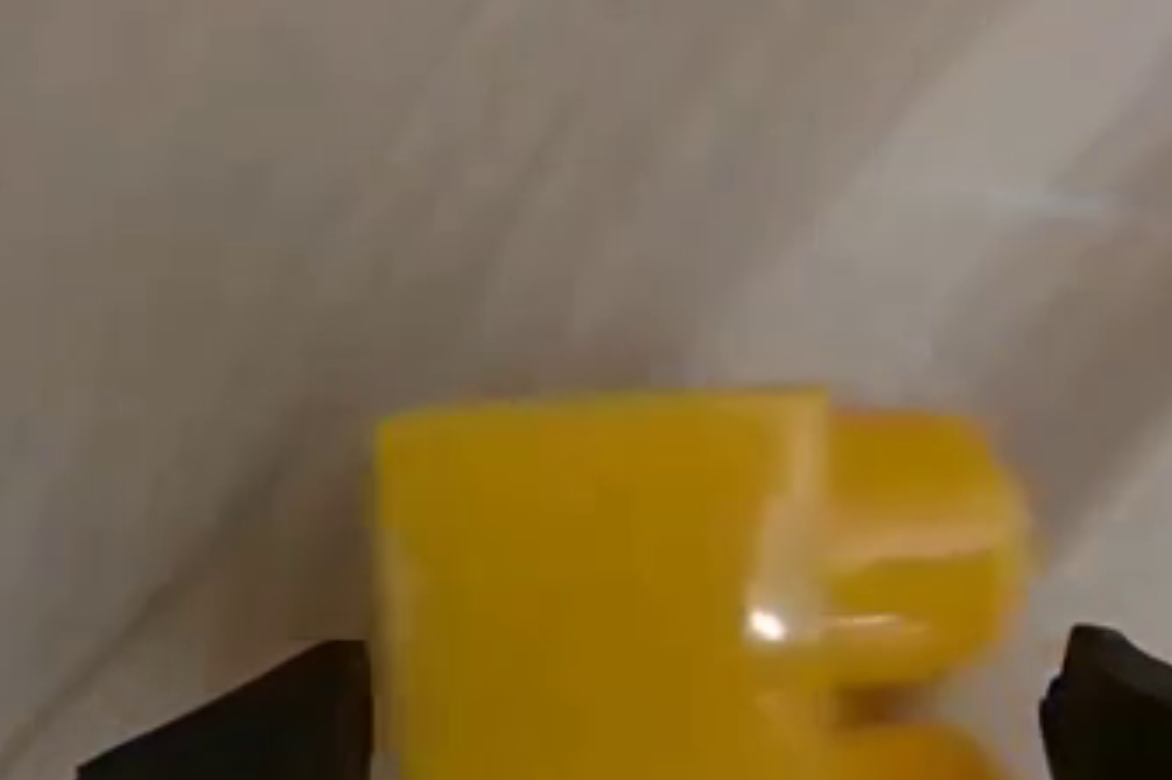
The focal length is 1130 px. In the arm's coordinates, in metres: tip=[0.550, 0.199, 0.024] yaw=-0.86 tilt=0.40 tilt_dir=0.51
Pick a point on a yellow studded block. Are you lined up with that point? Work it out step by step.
Yellow studded block: pixel (666, 746)
Spot straight below the gripper: (708, 684)
Gap right in the picture ~ -0.006 m
Gap up in the picture ~ -0.003 m
Picture right, in the arm's axes = (cos(yaw), sin(yaw)) = (cos(-0.86), sin(-0.86)) = (0.652, -0.758)
Picture up, in the arm's axes = (-sin(yaw), cos(yaw)) = (0.758, 0.652)
Move = gap right * picture right + gap up * picture up = -0.006 * (0.652, -0.758) + (-0.003) * (0.758, 0.652) = (-0.006, 0.003) m
Target = tip + move = (0.550, 0.199) + (-0.006, 0.003) = (0.544, 0.202) m
Length of the move = sqrt((-0.006)**2 + 0.003**2) = 0.007 m
Lined up (within 0.02 m)? 0.007 < 0.02, so yes
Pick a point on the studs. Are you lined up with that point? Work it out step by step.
Studs: pixel (928, 571)
Spot straight below the gripper: (708, 684)
Gap right in the picture ~ 0.018 m
Gap up in the picture ~ 0.011 m
Picture right, in the arm's axes = (cos(yaw), sin(yaw)) = (cos(-0.86), sin(-0.86)) = (0.652, -0.758)
Picture up, in the arm's axes = (-sin(yaw), cos(yaw)) = (0.758, 0.652)
Move = gap right * picture right + gap up * picture up = 0.018 * (0.652, -0.758) + 0.011 * (0.758, 0.652) = (0.020, -0.006) m
Target = tip + move = (0.550, 0.199) + (0.020, -0.006) = (0.570, 0.193) m
Length of the move = sqrt(0.020**2 + (-0.006)**2) = 0.021 m
Lined up (within 0.02 m)? 0.021 >= 0.02, so no
